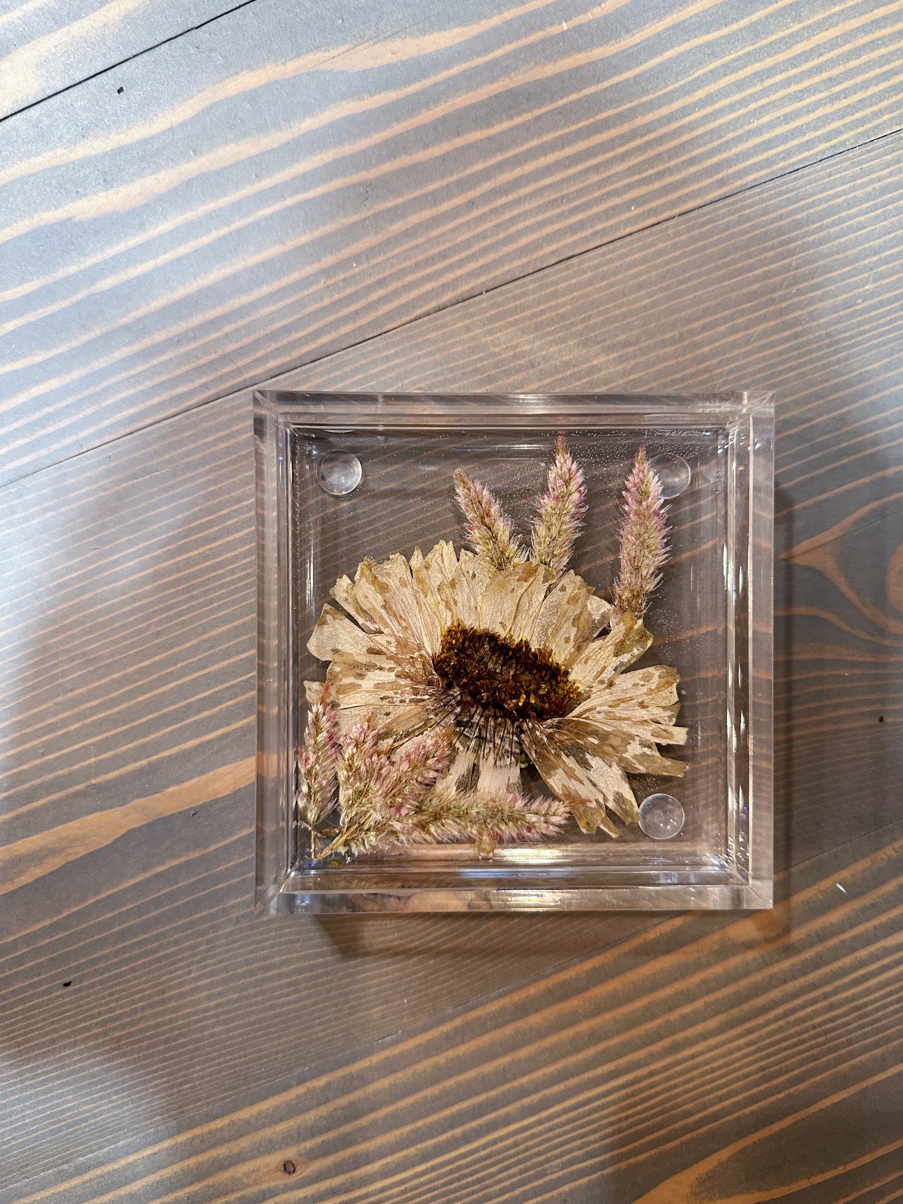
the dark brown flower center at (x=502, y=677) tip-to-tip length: 1 inch.
